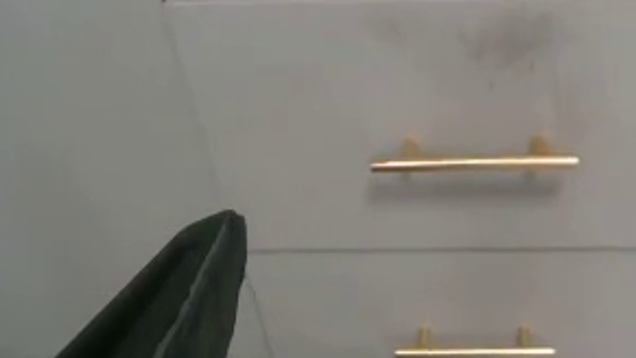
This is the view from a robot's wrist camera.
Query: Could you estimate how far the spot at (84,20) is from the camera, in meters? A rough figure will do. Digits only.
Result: 0.52
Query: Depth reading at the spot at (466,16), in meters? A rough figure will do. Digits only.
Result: 0.47
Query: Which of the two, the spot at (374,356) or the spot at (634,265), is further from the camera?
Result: spot at (374,356)
